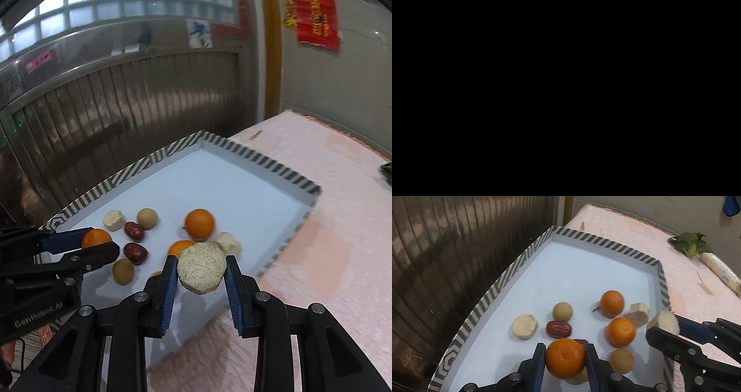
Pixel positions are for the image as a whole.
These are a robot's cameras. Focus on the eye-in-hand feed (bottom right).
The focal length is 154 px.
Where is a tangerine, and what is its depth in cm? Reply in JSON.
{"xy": [564, 357], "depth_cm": 10.6}
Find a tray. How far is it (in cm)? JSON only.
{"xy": [606, 242], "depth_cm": 26.3}
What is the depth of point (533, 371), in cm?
8.4
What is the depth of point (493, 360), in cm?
15.0
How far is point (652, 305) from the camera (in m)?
0.22
